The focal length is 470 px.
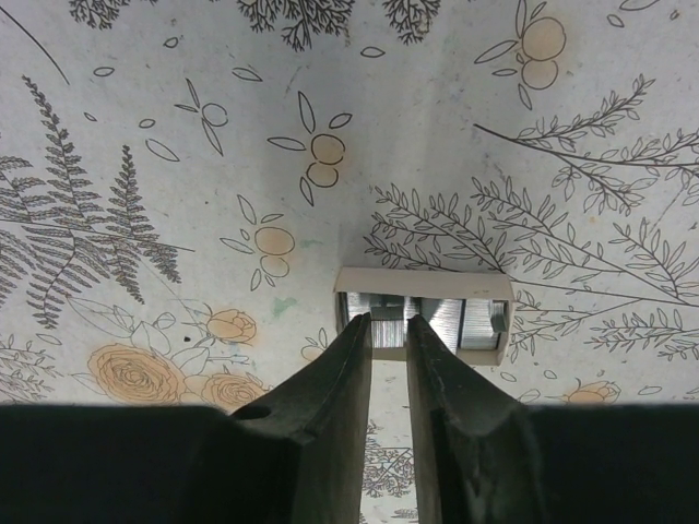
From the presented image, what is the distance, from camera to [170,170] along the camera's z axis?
144mm

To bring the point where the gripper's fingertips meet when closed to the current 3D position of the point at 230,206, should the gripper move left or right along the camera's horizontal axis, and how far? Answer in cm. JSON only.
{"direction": "left", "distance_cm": 4.8}

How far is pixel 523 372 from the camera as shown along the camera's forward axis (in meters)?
0.17

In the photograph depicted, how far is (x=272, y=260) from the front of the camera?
0.518ft

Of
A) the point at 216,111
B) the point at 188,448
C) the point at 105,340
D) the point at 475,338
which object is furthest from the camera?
the point at 105,340

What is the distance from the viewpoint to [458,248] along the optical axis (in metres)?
0.14

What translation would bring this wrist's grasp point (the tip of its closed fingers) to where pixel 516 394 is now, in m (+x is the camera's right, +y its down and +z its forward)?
(0.053, 0.032, 0.032)

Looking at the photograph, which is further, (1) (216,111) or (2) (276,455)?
(1) (216,111)

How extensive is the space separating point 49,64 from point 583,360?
189 millimetres

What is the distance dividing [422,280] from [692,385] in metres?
0.12

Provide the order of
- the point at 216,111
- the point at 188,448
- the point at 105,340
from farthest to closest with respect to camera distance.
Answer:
the point at 105,340 → the point at 216,111 → the point at 188,448

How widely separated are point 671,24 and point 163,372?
0.672 feet

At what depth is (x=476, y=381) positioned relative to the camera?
89mm

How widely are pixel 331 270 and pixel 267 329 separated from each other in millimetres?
38

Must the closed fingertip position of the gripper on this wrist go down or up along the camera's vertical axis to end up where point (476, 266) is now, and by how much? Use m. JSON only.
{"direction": "up", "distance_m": 0.018}

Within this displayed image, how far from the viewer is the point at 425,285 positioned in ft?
0.48

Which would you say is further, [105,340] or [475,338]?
[105,340]

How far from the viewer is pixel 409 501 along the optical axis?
0.24 meters

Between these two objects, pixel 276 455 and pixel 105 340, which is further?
pixel 105 340

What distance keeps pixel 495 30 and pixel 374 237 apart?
6.6cm

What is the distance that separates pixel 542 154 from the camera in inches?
4.89

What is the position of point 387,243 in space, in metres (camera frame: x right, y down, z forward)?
(0.012, -0.006, 0.148)

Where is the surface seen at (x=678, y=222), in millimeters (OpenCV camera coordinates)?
(96, -12, 129)

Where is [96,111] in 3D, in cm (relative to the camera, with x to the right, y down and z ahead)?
(-6.9, -4.1, 13.6)

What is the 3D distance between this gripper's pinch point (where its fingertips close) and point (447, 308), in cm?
2.0

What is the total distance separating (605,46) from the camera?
10.7cm

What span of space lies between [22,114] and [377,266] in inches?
4.33
